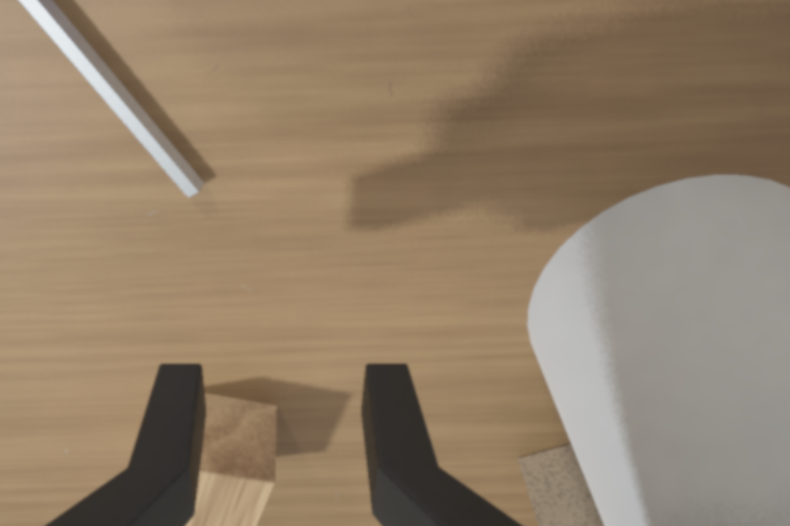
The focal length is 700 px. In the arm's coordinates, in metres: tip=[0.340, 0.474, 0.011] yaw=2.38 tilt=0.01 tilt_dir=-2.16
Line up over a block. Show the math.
Block: at (235, 465)
Where the gripper would land: (284, 247)
Gap right in the image ≈ -0.013 m
Gap up in the image ≈ -0.056 m
Image right, in the arm's axes = (cos(yaw), sin(yaw)) = (cos(2.38), sin(2.38)) = (-0.724, 0.690)
Image up, in the arm's axes = (-sin(yaw), cos(yaw)) = (-0.690, -0.724)
Move = gap right × image right + gap up × image up = -0.013 × (-0.724, 0.690) + (-0.056) × (-0.690, -0.724) = (0.048, 0.032) m
Goal = tip + move = (0.340, 0.474) + (0.048, 0.032) = (0.388, 0.506) m
Distance to move = √(0.048² + 0.032²) = 0.058 m
Lined up before moving (within 0.02 m)? 0.058 ≥ 0.02, so no
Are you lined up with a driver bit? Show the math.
Driver bit: at (78, 50)
Where the gripper would land: (284, 247)
Gap right in the image ≈ -0.041 m
Gap up in the image ≈ 0.053 m
Image right, in the arm's axes = (cos(yaw), sin(yaw)) = (cos(2.38), sin(2.38)) = (-0.724, 0.690)
Image up, in the arm's axes = (-sin(yaw), cos(yaw)) = (-0.690, -0.724)
Move = gap right × image right + gap up × image up = -0.041 × (-0.724, 0.690) + 0.053 × (-0.690, -0.724) = (-0.007, -0.067) m
Goal = tip + move = (0.340, 0.474) + (-0.007, -0.067) = (0.333, 0.407) m
Distance to move = √((-0.007)² + (-0.067)²) = 0.067 m
Lined up (within 0.02 m)? 0.067 ≥ 0.02, so no
